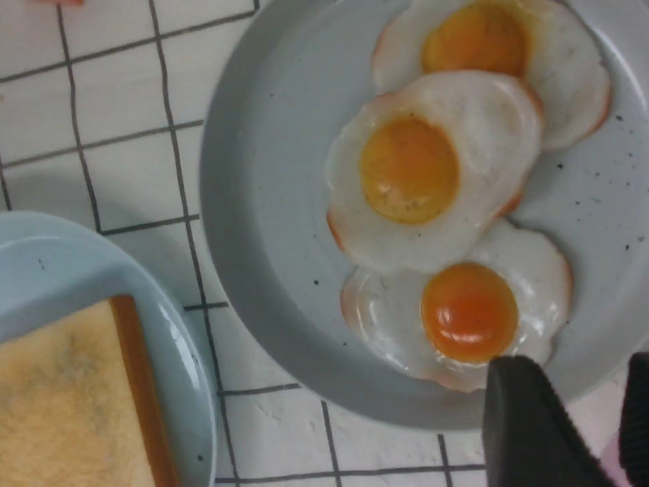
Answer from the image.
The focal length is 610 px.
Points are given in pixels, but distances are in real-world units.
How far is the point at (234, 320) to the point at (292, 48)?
12.0 cm
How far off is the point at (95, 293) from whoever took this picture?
29.3 cm
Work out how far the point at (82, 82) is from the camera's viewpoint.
29.0 cm
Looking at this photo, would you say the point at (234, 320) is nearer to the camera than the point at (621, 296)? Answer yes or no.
no
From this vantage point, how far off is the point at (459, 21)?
22.9 cm
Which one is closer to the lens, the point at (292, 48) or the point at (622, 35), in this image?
the point at (622, 35)
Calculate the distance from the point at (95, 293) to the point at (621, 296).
22.9 cm
